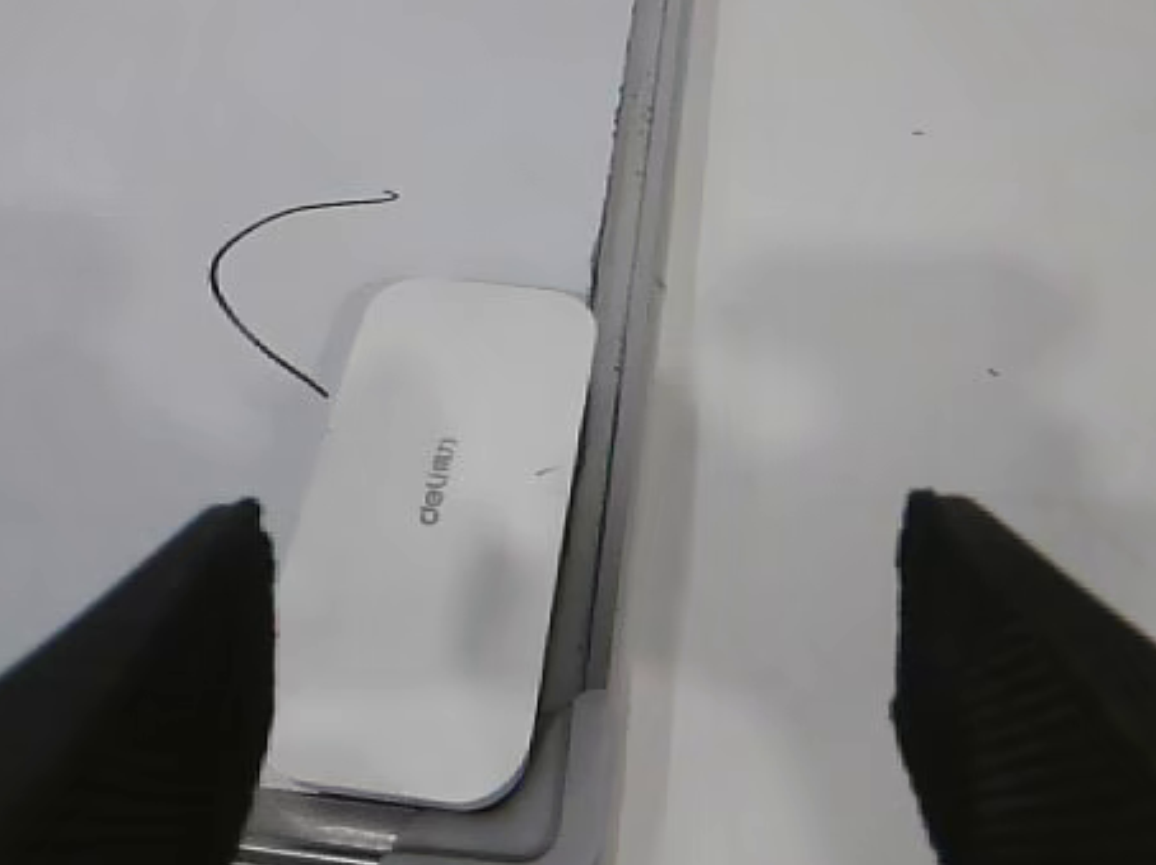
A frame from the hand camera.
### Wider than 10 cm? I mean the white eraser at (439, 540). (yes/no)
no

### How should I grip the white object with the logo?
By its long sides, gently

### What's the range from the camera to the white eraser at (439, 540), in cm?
29.0 cm

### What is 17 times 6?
17 times 6 is 102.

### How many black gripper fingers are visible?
Two fingers

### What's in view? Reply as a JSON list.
["white deli whiteboard eraser", "whiteboard with grey frame", "curved black line", "white surface", "black gripper fingers"]

